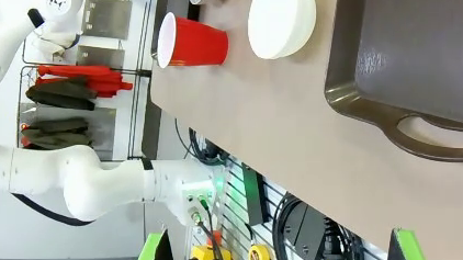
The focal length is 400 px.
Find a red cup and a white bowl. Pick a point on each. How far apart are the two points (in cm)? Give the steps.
Red cup: at (188, 42), depth: about 65.0 cm
White bowl: at (283, 8), depth: about 45.9 cm
Offset in the image plane: about 15.4 cm
Depth offset = 65.0 - 45.9 = 19.1 cm
Straight-line distance = sqrt(offset in the image plane^2 + depth offset^2) = sqrt(15.4^2 + 19.1^2) = 24.5 cm
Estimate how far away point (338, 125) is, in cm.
44.3
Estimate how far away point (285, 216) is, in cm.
75.2
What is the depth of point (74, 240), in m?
4.269
